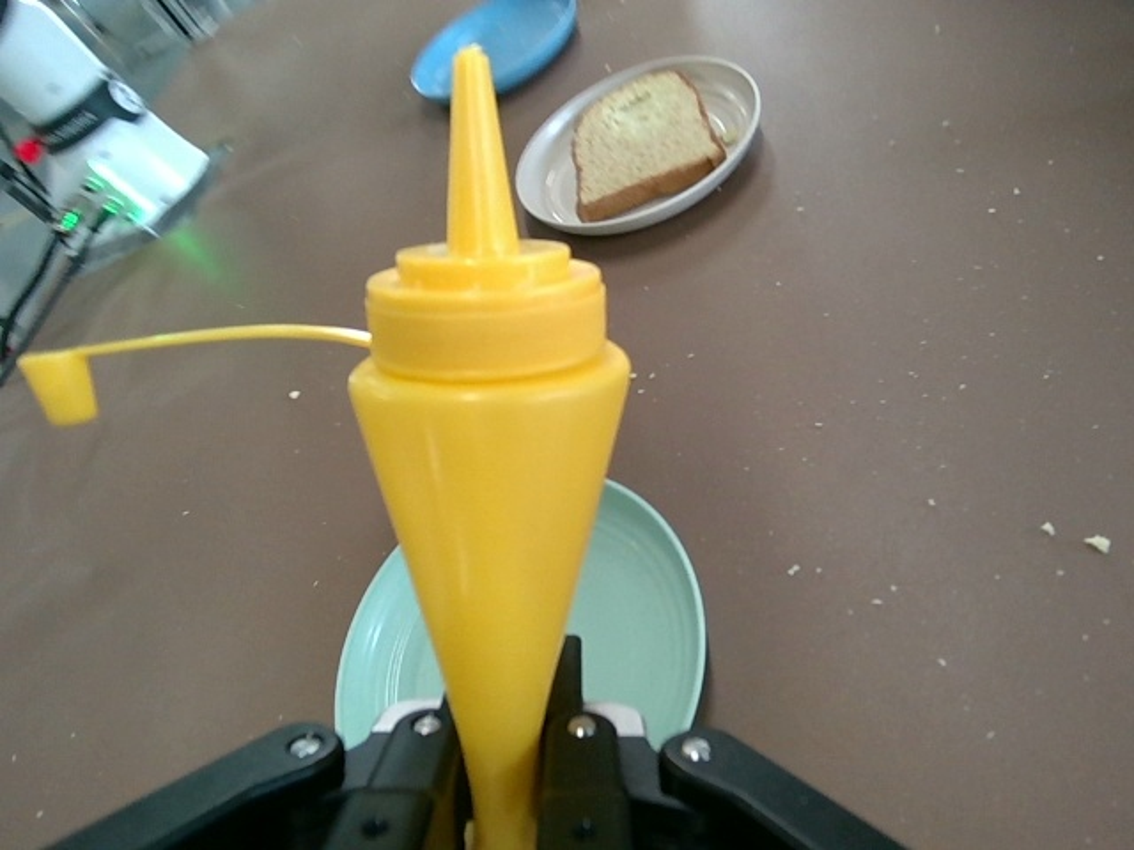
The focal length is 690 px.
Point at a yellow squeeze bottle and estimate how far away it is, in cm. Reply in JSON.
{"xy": [489, 385], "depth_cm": 9.7}
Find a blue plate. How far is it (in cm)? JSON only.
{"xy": [521, 34], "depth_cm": 74.8}
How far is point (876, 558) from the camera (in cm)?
31.5
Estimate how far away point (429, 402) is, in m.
0.095
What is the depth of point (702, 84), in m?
0.543
